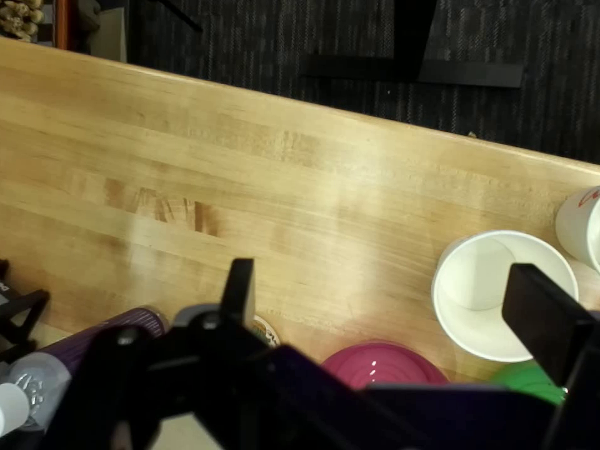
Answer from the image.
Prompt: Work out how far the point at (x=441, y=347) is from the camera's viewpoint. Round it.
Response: About 15 in

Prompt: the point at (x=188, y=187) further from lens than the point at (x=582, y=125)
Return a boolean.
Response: False

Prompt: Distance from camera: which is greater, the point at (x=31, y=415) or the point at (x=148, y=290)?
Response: The point at (x=148, y=290)

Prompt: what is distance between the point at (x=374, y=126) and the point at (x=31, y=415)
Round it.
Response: About 13 in

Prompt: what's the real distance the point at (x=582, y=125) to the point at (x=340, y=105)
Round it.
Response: About 22 in

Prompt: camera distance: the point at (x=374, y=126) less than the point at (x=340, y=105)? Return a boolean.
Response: True

